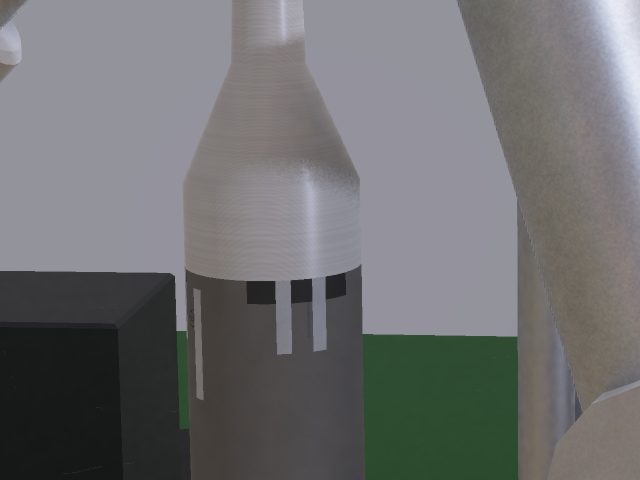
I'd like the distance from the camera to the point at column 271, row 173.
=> About 38.2in
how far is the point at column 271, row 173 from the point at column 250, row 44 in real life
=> About 2.2in
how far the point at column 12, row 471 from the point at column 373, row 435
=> About 103.1in
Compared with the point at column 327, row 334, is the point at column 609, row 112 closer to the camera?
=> Yes
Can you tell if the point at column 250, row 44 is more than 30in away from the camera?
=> Yes
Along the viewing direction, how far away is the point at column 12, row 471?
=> About 82.6in
